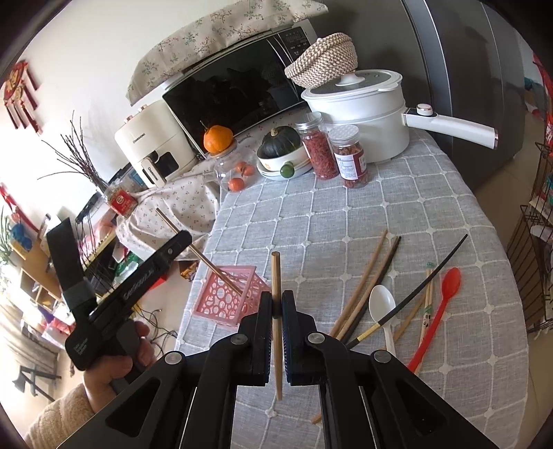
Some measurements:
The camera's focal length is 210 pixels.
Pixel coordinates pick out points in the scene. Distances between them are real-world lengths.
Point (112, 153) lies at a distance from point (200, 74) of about 64.4 cm.
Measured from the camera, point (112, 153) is 70.9 cm away.
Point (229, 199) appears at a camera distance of 57.3 cm.
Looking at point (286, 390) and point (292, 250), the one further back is point (292, 250).
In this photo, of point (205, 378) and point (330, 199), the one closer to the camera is point (205, 378).
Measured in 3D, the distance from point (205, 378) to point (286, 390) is 23.1 cm.
